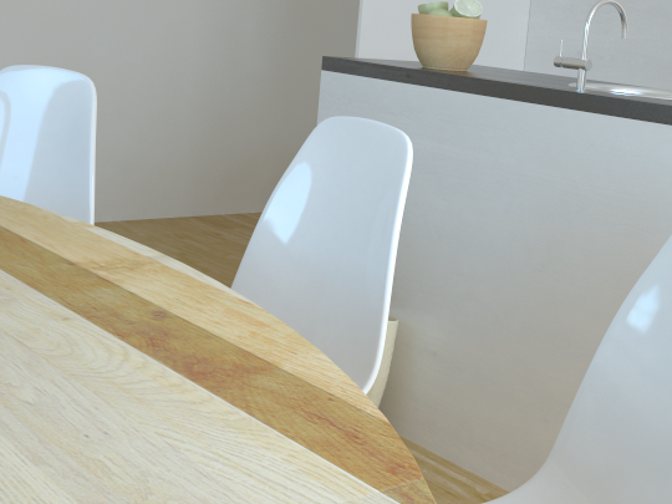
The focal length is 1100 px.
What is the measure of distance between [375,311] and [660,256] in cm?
53

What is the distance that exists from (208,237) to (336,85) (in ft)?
7.24

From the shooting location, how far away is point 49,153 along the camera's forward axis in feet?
8.00

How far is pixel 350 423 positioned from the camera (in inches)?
38.4

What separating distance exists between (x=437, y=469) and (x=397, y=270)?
510mm

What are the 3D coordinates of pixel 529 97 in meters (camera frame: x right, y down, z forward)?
(0.44, -0.35, 2.48)

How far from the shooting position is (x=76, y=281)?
1.37m

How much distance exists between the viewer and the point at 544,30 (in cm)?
474

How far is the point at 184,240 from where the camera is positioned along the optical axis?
501 centimetres

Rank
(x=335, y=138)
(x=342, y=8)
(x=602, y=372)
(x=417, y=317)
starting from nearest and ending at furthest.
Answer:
(x=602, y=372) → (x=335, y=138) → (x=417, y=317) → (x=342, y=8)

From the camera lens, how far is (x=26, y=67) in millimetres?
2467

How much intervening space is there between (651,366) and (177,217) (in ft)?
14.3

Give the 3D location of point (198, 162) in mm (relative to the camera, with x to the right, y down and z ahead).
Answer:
(-680, -448, 5522)

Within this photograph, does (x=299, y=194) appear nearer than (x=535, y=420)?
Yes

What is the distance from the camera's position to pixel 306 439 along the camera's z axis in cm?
93

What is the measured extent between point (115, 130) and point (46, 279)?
3.94 meters

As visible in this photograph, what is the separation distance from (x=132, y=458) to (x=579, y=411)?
715 mm

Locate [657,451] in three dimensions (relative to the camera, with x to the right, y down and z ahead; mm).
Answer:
(379, 234, 1302)

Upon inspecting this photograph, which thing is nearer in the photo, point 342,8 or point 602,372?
point 602,372

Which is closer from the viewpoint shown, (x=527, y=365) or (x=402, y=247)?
(x=527, y=365)

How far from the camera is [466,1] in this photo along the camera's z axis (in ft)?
9.32

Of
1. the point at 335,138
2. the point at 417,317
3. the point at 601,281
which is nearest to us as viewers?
the point at 335,138

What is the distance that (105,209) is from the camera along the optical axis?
5274 mm
